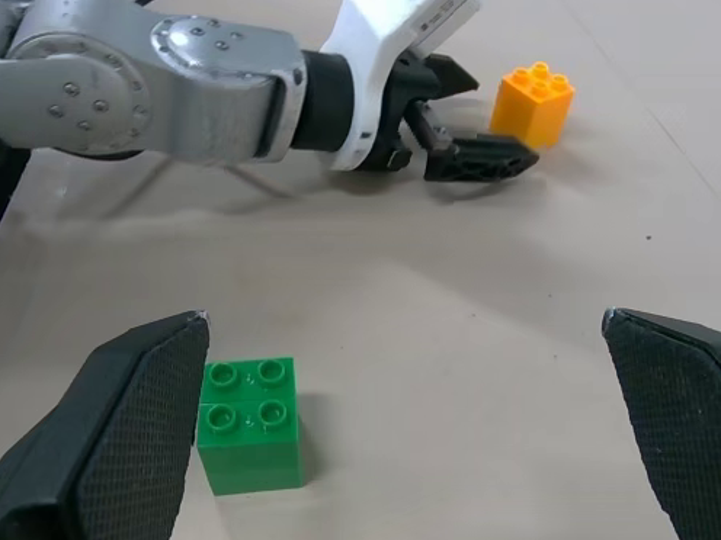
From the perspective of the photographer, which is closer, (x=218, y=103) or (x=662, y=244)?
(x=218, y=103)

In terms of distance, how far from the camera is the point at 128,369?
0.238ft

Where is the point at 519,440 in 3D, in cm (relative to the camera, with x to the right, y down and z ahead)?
(5.9, 6.3, 21.3)

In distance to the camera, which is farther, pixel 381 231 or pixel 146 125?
pixel 381 231

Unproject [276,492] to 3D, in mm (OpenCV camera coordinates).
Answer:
(-29, 77, 197)

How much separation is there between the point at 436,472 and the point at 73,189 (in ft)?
0.761

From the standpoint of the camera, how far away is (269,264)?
26.9 cm

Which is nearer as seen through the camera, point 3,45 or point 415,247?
point 3,45

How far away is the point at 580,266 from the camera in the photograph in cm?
28.1

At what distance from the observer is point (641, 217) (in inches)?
12.22

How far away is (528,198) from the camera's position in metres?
0.314

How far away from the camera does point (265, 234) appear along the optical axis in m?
0.283

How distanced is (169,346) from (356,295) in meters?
0.178

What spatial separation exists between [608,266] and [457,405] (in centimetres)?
11.6

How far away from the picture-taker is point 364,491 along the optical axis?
0.199 meters

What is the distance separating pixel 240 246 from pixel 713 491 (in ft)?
0.757

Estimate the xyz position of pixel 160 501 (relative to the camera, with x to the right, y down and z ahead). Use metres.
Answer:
(-0.027, 0.031, 0.076)

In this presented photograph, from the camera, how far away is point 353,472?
203 millimetres

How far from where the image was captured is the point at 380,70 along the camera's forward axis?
0.251m

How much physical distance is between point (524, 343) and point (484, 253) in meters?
0.055

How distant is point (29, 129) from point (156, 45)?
59 millimetres
